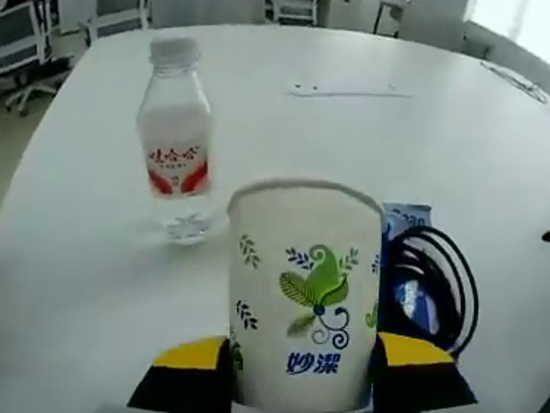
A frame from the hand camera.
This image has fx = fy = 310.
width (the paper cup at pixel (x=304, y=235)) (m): 0.05
